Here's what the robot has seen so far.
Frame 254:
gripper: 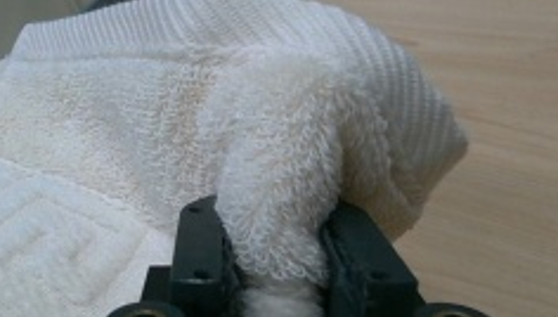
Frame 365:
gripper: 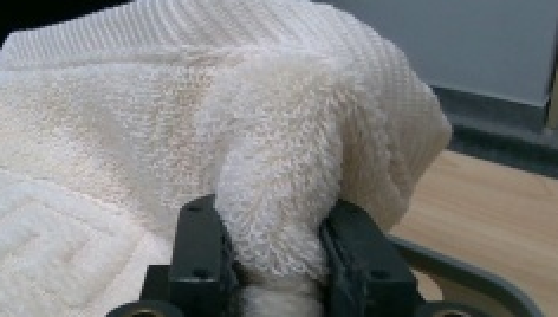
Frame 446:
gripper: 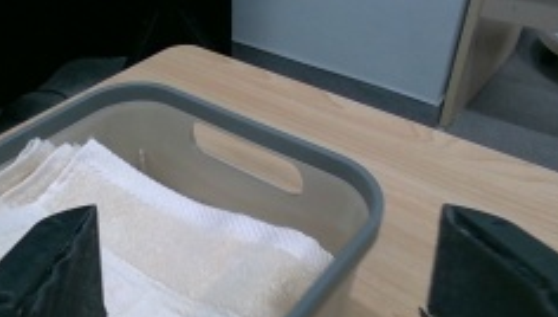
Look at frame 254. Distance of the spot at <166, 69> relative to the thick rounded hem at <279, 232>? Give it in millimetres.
49 mm
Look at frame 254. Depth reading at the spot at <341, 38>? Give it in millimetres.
100 mm
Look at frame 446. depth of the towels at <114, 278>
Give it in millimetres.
241 mm
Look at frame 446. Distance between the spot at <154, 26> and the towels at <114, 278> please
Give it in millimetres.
1139 mm
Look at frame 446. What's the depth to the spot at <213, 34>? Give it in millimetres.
1421 mm
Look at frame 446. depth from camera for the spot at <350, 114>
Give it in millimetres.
460 mm
